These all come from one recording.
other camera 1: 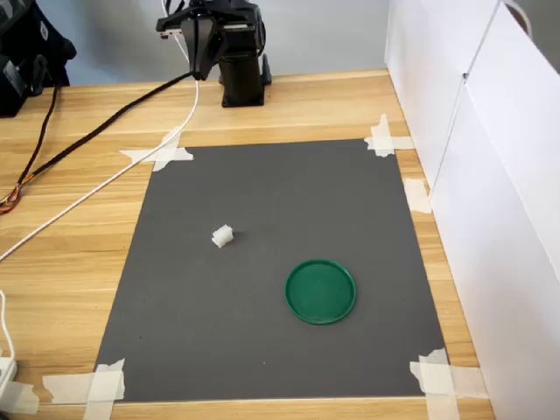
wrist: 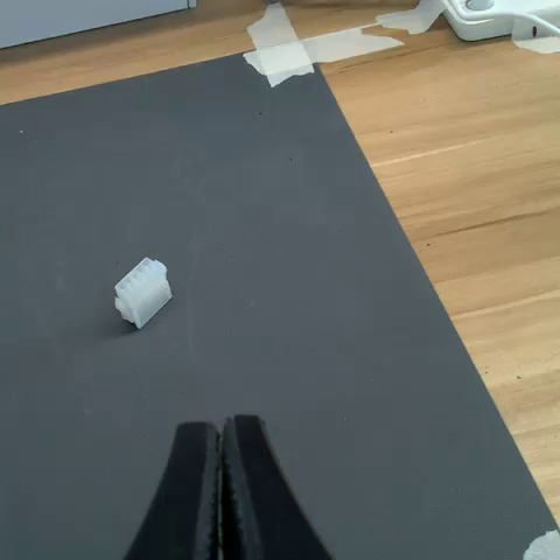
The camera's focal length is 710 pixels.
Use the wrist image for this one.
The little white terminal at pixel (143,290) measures 0.030 m across.
